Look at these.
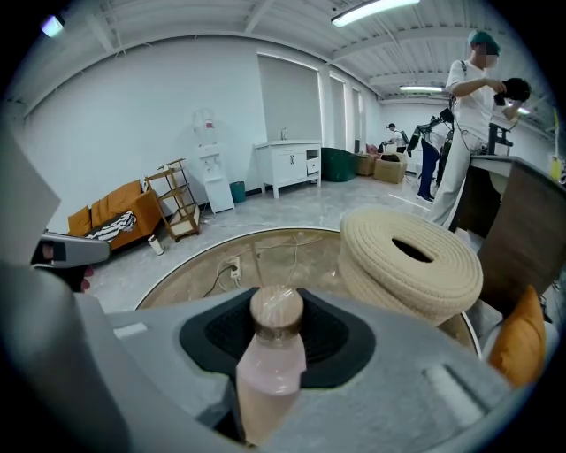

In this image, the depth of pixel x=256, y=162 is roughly two hundred centimetres.
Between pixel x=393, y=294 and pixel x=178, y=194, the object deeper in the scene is pixel x=178, y=194.
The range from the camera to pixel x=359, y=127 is three hundred six centimetres.
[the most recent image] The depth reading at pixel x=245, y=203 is one hundred eighty-six centimetres.
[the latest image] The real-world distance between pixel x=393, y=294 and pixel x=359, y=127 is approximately four hundred sixty-four centimetres.
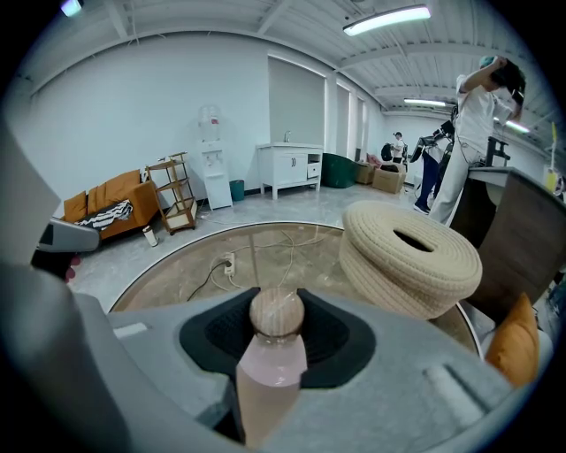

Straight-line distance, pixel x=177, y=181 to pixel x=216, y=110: one hundred centimetres.
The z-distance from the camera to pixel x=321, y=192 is two hundred twenty-four centimetres.
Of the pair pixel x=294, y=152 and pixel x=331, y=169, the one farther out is pixel x=331, y=169.
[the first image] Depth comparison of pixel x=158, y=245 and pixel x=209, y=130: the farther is pixel x=209, y=130.
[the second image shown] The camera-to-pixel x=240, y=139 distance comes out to one hundred seventy-four centimetres.
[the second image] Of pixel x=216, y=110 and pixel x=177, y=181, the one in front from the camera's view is pixel x=177, y=181.
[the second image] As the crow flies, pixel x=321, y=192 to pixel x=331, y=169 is fifty-five centimetres.
